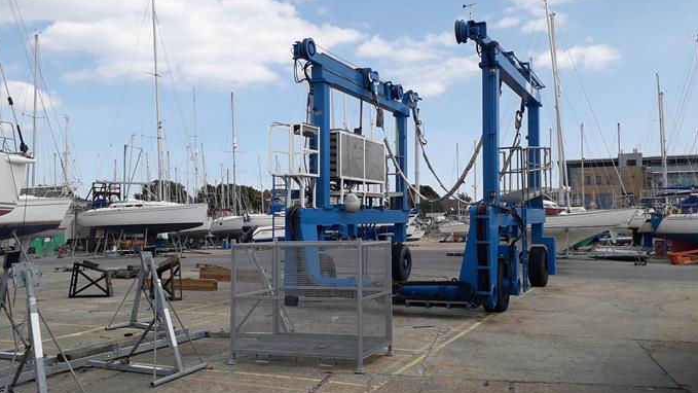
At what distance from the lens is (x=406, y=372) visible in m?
7.62

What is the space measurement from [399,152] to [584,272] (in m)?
9.32

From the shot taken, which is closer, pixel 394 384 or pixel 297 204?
pixel 394 384

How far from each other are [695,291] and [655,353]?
28.2 feet

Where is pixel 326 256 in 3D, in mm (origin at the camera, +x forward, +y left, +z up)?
(8755, 312, -834)

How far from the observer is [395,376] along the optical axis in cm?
749

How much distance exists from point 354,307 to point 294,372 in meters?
1.21

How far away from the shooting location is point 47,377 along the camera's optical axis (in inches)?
304

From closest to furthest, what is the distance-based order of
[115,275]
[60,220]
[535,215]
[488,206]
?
[488,206] < [535,215] < [115,275] < [60,220]

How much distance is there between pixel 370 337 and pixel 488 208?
4.52 meters

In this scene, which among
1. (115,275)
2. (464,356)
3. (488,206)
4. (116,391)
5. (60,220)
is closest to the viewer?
(116,391)

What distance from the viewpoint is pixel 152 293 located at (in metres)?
8.43

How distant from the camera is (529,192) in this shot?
15.4 metres

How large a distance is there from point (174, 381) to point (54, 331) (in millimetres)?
5144

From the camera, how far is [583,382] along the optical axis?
7.08 metres

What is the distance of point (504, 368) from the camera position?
779 centimetres

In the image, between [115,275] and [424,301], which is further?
[115,275]

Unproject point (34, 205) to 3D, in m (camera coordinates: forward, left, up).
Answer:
(26.37, 12.93, -0.36)

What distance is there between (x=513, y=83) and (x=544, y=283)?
511 centimetres

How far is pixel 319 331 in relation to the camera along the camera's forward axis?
8.95 meters

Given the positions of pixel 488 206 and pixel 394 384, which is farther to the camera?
pixel 488 206

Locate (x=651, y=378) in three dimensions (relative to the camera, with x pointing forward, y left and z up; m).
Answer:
(7.24, -3.53, -2.12)

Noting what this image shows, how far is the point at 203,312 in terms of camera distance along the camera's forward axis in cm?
1355
